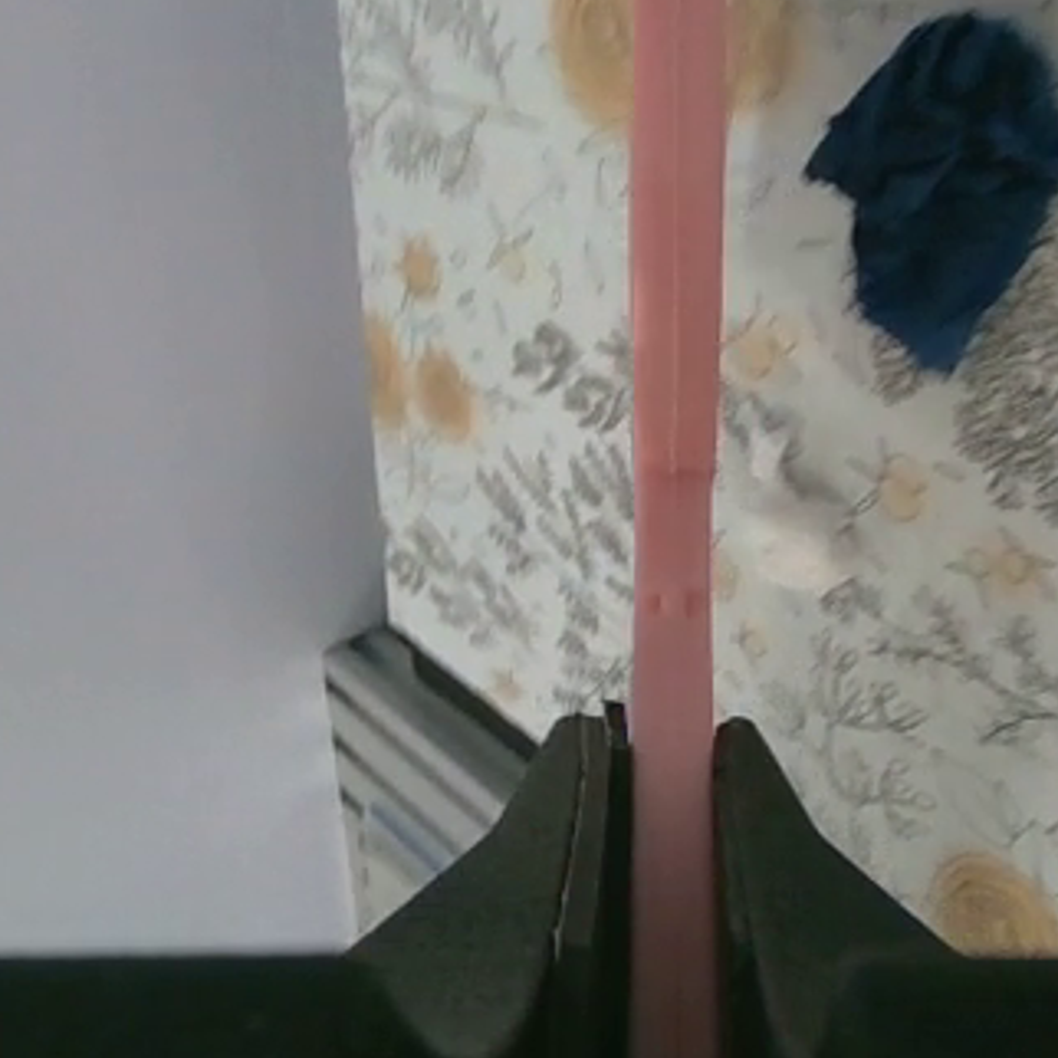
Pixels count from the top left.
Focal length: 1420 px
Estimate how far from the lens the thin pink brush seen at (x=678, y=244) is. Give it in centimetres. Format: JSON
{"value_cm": 14.6}

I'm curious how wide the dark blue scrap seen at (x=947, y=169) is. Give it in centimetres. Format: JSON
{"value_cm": 4.1}

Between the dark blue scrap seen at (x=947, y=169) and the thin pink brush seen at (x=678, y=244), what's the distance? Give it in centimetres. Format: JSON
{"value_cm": 11.2}

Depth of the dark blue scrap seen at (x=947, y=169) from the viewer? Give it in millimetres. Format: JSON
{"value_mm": 242}

